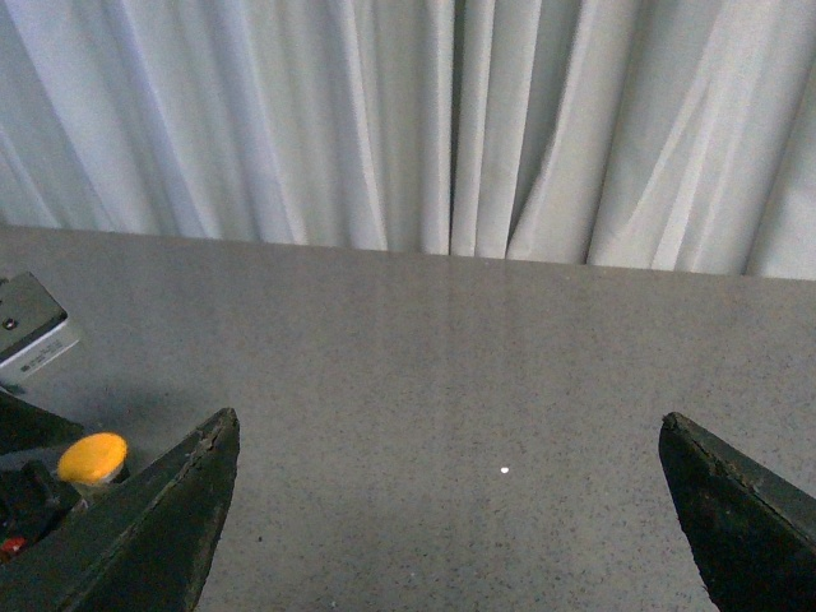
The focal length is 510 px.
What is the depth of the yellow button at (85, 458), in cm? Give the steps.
True size ≈ 3.9 cm
Edge pixels: (60, 458), (124, 458)
Apparent size = 124 - 60 = 64 px
Distance = focal length × true size / apparent size = 510 × 3.9 / 64 = 31.1 cm
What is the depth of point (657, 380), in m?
0.465
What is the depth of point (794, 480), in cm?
36.6
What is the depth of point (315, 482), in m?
0.377
